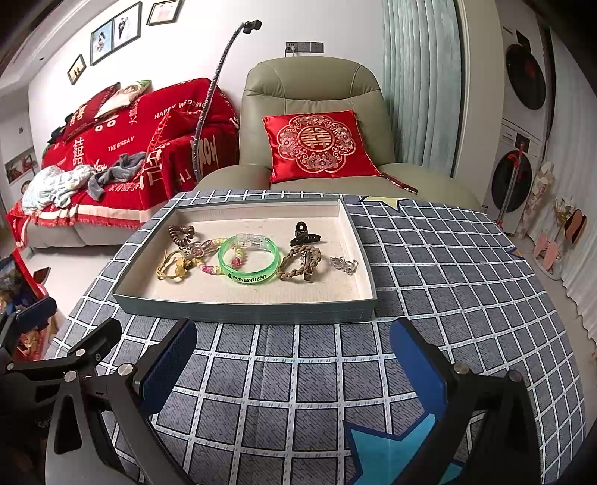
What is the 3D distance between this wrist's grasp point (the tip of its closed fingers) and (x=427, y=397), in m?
0.085

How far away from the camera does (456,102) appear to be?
0.619 m

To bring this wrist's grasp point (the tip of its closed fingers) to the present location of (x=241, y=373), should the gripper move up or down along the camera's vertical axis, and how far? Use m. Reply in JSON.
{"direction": "down", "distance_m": 0.068}

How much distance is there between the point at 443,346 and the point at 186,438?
25.5 centimetres

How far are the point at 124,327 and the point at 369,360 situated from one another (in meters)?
0.272

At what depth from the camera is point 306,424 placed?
14.3cm

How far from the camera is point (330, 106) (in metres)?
0.935

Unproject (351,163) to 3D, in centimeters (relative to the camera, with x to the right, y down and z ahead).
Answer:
(22.2, -34.3, 79.8)

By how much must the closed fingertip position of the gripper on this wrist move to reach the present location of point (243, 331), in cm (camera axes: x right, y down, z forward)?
(-5.0, 4.0, 8.7)

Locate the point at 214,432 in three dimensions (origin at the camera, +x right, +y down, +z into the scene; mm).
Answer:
(-62, 142, 135)

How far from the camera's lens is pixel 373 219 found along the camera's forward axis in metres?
0.377

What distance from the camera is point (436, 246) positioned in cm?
31.2

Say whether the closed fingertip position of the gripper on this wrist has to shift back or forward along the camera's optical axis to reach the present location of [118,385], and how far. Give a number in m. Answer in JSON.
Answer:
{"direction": "back", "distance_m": 0.077}

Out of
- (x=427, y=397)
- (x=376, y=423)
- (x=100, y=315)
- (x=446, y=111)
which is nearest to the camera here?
(x=427, y=397)

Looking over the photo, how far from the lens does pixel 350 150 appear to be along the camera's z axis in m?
0.811

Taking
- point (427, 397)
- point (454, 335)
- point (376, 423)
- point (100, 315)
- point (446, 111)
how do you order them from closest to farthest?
1. point (427, 397)
2. point (376, 423)
3. point (454, 335)
4. point (100, 315)
5. point (446, 111)

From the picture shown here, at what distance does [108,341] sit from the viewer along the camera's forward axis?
10.7 centimetres

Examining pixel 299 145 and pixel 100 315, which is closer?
pixel 100 315

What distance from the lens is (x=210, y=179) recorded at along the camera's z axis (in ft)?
2.307

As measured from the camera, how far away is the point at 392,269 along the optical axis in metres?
0.277

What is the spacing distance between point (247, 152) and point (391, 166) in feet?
2.204

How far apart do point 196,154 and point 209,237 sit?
1.807 feet

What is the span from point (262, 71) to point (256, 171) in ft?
2.027

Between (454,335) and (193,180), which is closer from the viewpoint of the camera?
(454,335)

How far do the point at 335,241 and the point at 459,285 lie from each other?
0.620 ft

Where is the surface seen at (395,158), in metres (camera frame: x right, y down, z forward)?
(0.591, -0.549, 1.137)

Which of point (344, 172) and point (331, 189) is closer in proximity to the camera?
point (331, 189)
